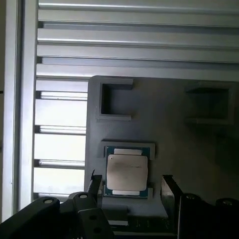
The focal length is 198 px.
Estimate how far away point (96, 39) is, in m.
0.222
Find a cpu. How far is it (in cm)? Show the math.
Position in the image: (126, 171)
Endpoints: (126, 196), (127, 147)
Span in pixels = √((127 − 126)² + (196 − 147)²) = 49 px
Physical span ≈ 5.2 cm
Depth = focal length × physical span ÷ span in pixels = 198 × 5.2 ÷ 49 = 21.0 cm
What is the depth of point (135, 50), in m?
0.222
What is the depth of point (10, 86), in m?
0.223
